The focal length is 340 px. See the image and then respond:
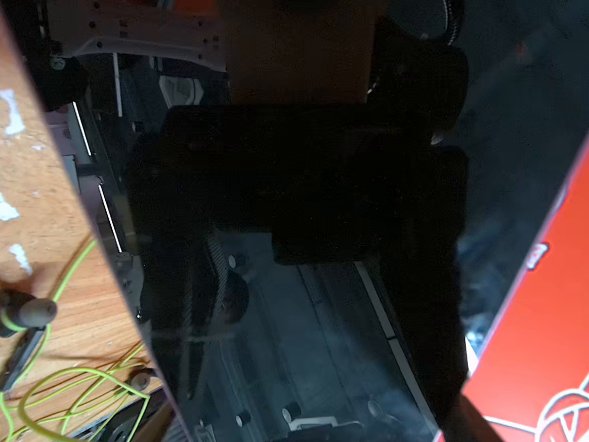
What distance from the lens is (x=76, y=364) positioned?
0.216 meters

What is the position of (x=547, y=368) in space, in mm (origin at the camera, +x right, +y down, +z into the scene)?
(382, 208, 495)

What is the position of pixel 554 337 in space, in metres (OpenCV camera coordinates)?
(0.391, 0.164, 0.492)

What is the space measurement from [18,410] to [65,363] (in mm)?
29

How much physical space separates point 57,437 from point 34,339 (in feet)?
0.320

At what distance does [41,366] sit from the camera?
19.4 centimetres

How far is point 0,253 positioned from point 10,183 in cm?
3.0

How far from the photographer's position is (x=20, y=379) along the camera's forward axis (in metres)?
0.187

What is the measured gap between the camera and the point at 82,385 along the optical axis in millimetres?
234

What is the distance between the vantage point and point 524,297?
509 millimetres

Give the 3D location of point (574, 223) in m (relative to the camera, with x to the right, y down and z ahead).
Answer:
(0.417, 0.003, 0.486)

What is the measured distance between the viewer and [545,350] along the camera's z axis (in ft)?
1.629

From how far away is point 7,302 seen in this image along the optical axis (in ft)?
0.490

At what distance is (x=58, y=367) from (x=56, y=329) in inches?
1.32

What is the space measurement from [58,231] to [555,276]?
23.85 inches

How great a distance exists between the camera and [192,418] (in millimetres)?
90

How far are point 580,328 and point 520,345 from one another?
8.3 centimetres

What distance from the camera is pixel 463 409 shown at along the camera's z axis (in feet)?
0.277
